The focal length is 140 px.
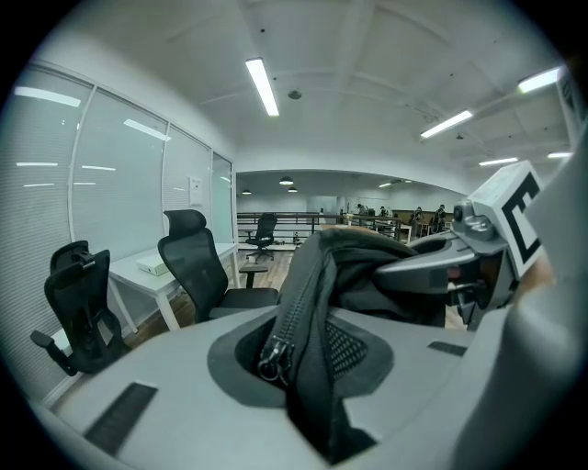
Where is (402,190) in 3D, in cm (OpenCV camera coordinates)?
(428.5, -178.1, 446.4)

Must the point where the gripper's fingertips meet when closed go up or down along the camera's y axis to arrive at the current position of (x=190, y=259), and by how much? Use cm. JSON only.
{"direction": "down", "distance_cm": 9.6}

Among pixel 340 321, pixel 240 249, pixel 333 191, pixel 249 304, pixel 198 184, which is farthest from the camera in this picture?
pixel 333 191

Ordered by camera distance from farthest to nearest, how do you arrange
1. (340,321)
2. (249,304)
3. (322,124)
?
(322,124) → (249,304) → (340,321)

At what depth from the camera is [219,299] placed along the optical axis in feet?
3.032

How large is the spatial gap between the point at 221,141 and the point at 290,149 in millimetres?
1590

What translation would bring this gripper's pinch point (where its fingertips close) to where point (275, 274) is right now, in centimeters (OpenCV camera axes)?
(-33.6, 62.8, 227.2)

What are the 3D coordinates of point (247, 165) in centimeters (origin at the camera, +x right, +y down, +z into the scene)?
(-117.3, -178.8, 320.6)

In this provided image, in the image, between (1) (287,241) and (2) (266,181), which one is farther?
(2) (266,181)

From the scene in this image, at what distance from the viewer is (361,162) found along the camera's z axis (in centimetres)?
297.7

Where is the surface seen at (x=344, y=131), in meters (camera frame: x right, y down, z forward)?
(1.216, -2.519, 2.770)

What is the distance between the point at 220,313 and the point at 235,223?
3.174m

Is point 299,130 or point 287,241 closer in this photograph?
point 299,130

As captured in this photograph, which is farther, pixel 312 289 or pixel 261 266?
pixel 261 266

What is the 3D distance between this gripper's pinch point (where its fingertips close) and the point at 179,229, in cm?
91.0

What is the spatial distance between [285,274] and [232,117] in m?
3.725

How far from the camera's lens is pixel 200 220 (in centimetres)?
88.4

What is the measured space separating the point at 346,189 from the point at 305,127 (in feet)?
8.780

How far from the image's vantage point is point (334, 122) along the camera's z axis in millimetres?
2701

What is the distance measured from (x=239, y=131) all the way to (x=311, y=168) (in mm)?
2126

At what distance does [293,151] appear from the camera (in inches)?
119.35

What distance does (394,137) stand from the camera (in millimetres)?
2655

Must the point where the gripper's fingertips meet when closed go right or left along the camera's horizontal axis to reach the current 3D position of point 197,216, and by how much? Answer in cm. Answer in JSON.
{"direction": "left", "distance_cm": 69.3}

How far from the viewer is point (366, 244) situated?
12.7cm

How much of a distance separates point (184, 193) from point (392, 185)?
6.238 meters

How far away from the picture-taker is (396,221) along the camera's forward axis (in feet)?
11.511

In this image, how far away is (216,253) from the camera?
1025 millimetres
